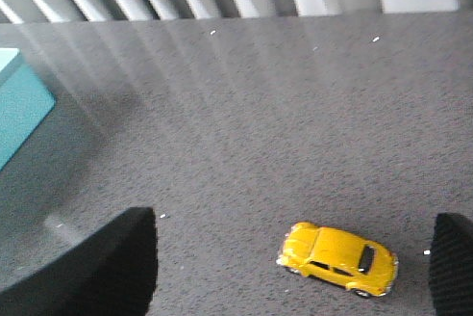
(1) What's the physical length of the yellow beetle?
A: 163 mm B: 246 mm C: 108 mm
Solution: C
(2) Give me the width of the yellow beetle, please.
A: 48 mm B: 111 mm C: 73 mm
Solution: A
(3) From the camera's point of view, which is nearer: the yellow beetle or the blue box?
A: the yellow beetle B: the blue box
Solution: A
